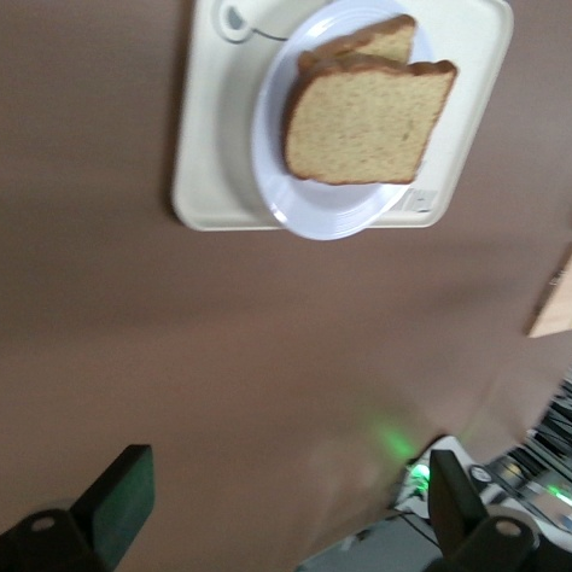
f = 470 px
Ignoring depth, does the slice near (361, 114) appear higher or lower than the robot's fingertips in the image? higher
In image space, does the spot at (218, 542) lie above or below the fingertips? below
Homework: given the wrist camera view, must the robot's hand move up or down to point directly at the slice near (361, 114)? up
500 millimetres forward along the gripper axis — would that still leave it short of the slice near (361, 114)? no
